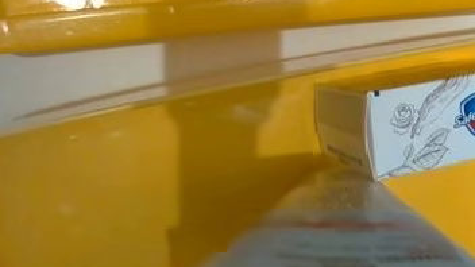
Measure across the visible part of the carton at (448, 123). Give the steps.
True size ≈ 3.3 cm
Edges: (444, 78), (452, 162)
Size in pixels = √((452 - 444)² + (162 - 78)²) = 84 px
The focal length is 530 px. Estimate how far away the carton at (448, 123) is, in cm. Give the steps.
Depth = focal length × true size / size in pixels = 530 × 3.3 / 84 = 20.8 cm
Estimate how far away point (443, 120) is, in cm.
20.1
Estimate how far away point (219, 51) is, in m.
0.236
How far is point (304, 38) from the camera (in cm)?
24.5
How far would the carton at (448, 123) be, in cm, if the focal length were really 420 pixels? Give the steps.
Depth = focal length × true size / size in pixels = 420 × 3.3 / 84 = 16.5 cm
